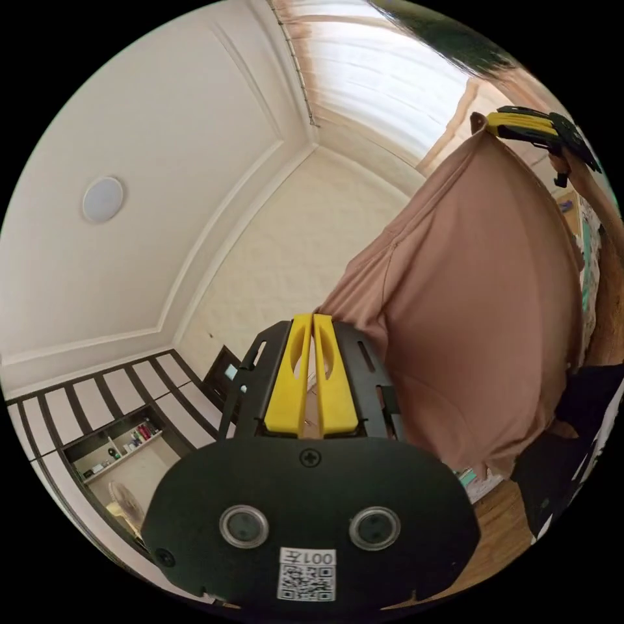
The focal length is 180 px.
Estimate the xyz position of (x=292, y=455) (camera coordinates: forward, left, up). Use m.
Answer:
(0.046, 0.007, -0.042)

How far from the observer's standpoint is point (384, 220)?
162.4 cm

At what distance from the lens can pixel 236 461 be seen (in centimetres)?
4.3

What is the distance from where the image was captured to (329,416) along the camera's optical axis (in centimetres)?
6.5

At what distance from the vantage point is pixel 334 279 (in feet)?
5.97

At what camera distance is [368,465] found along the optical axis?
0.04 metres

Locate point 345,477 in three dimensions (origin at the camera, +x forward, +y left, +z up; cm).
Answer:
(4.0, -0.9, -4.6)

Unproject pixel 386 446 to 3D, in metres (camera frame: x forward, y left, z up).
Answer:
(0.047, -0.023, -0.041)

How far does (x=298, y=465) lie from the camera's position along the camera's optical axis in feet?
0.14

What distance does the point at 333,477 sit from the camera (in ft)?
0.13

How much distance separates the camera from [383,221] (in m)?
1.63

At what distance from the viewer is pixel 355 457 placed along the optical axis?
45 mm
